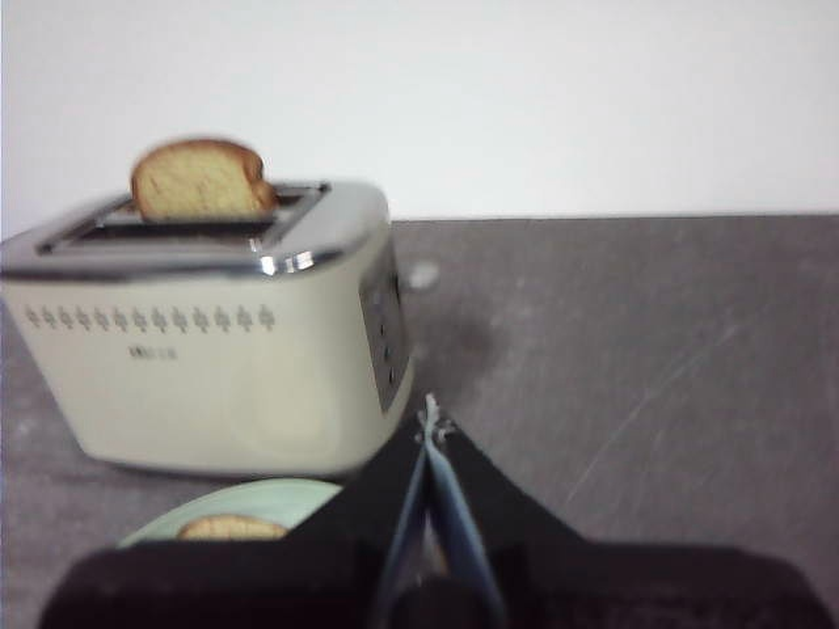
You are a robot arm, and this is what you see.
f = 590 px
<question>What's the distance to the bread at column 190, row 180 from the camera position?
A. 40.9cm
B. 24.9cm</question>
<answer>A</answer>
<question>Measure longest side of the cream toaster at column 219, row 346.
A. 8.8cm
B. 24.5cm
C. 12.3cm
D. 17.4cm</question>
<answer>B</answer>
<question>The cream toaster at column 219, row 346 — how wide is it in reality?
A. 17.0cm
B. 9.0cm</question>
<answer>A</answer>
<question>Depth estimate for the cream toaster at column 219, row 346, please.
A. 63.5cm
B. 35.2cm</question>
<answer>B</answer>
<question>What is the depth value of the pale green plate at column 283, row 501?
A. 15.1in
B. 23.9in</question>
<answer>A</answer>
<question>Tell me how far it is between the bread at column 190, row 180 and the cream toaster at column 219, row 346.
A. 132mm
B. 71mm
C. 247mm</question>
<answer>A</answer>
